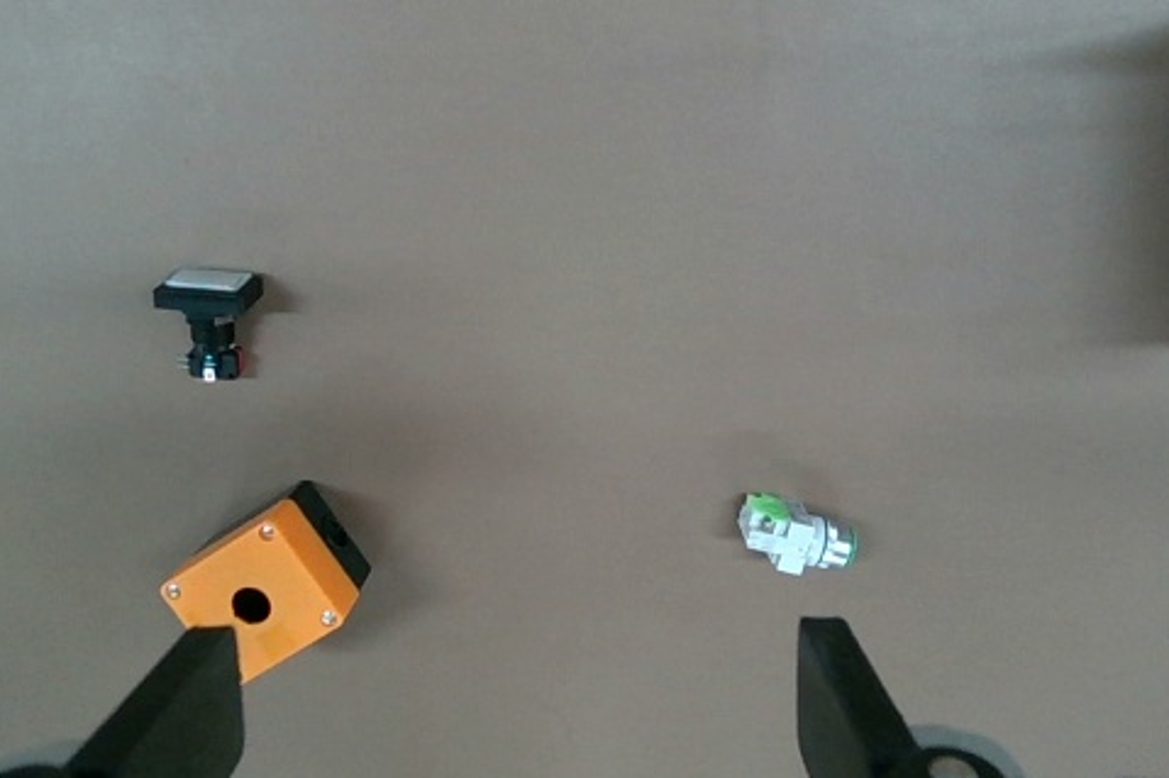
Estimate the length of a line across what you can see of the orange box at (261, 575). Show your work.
Actual size ≈ 7.5 cm
Edges: (231, 531), (309, 643)
Size in the image = √((309 - 231)² + (643 - 531)²) = 136 px
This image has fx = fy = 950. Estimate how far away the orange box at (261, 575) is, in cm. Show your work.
Distance from the camera = focal length · actual size / size in the image = 950 · 7.5 / 136 = 52.4 cm
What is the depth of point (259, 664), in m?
0.518
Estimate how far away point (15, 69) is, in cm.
52.9
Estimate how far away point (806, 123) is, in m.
0.523
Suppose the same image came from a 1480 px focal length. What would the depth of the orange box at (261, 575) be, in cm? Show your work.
Distance from the camera = focal length · actual size / size in the image = 1480 · 7.5 / 136 = 81.6 cm
